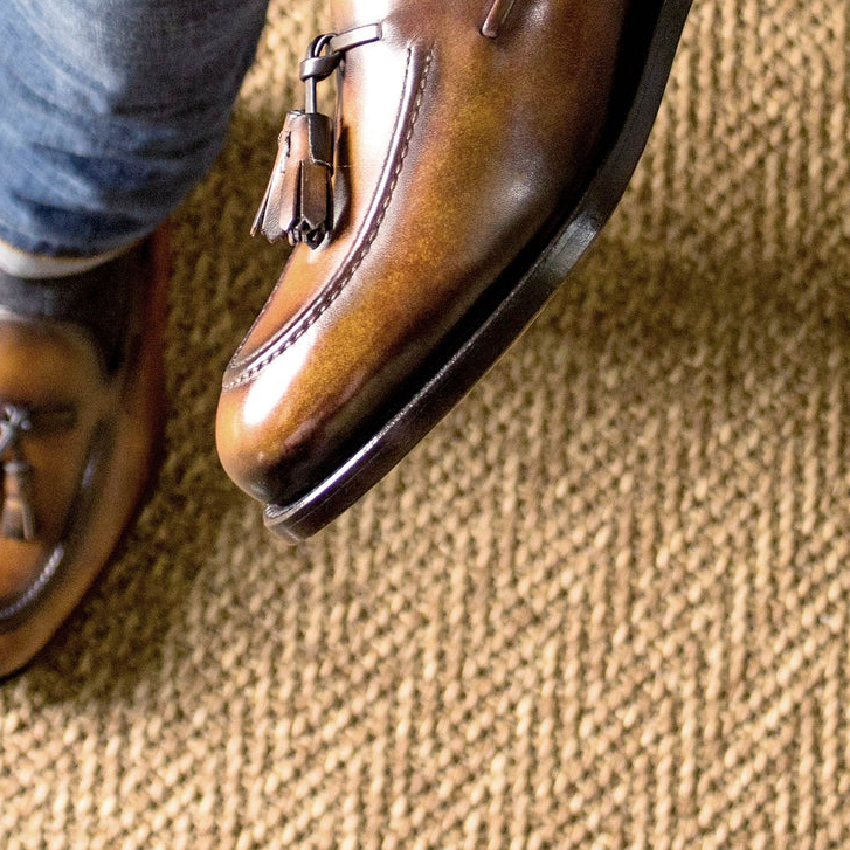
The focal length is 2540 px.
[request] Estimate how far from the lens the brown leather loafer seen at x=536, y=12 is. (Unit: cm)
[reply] 71.9
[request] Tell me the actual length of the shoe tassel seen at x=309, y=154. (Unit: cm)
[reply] 6.2
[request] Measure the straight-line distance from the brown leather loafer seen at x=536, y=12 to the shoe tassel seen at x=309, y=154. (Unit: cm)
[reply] 7.9
